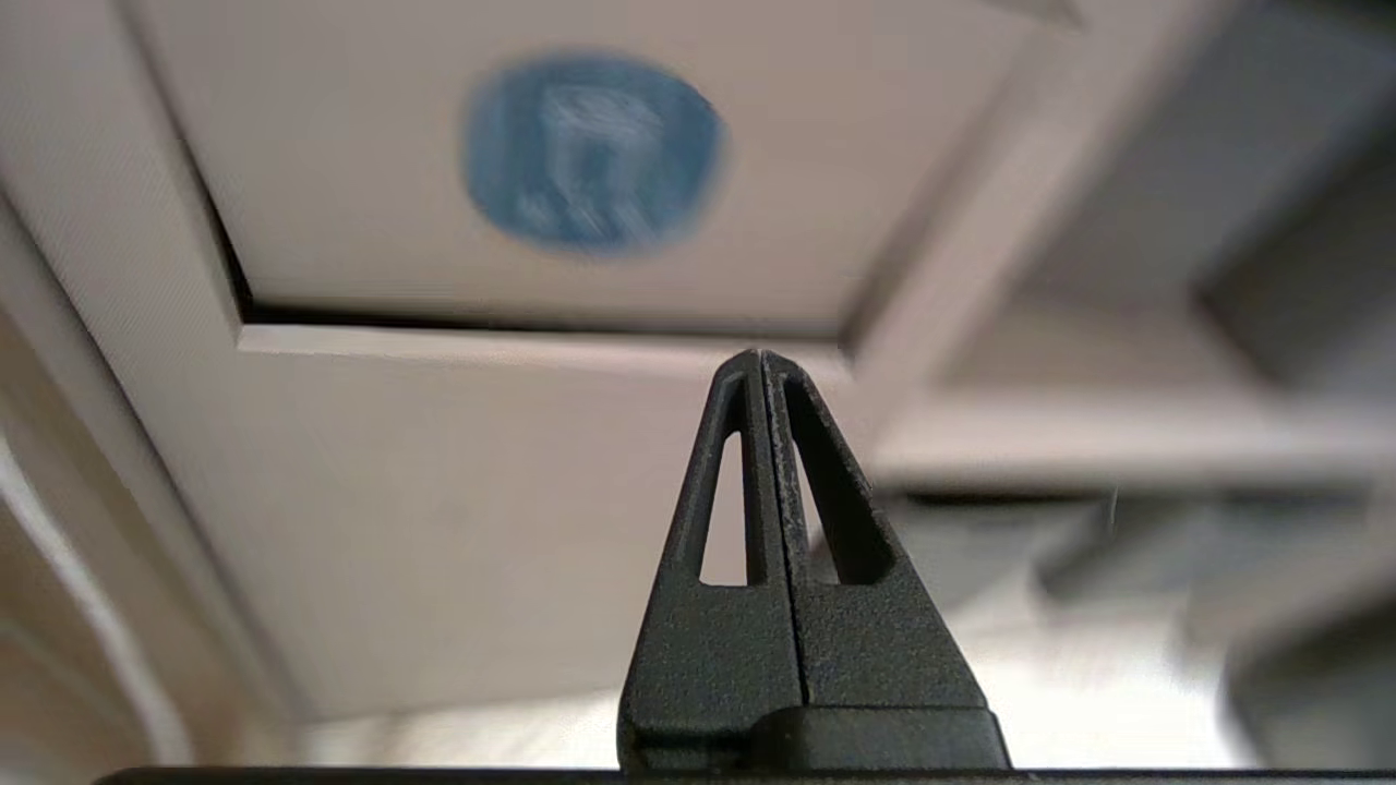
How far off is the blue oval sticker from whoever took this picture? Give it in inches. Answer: 11 inches
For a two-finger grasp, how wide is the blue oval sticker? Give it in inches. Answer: 4 inches
